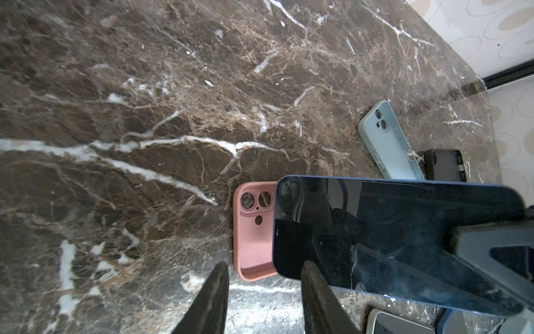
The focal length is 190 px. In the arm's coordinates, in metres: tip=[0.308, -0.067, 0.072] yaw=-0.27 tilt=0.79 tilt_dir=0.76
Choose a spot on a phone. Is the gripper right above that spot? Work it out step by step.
Phone: pixel (390, 231)
Spot straight below the gripper: (225, 248)
Error right in the image ~ 0.084 m
Error up in the image ~ 0.016 m
Image right, in the arm's axes = (cos(yaw), sin(yaw)) = (cos(-0.27), sin(-0.27)) = (0.964, -0.267)
Image up, in the arm's axes = (-sin(yaw), cos(yaw)) = (0.267, 0.964)
Move = error right * image right + error up * image up = 0.084 * (0.964, -0.267) + 0.016 * (0.267, 0.964) = (0.085, -0.007) m
Target = tip + move = (0.308, -0.067) + (0.085, -0.007) = (0.393, -0.074) m
Distance to move = sqrt(0.085**2 + (-0.007)**2) = 0.085 m
Lined up (within 0.02 m)? 0.085 >= 0.02, so no
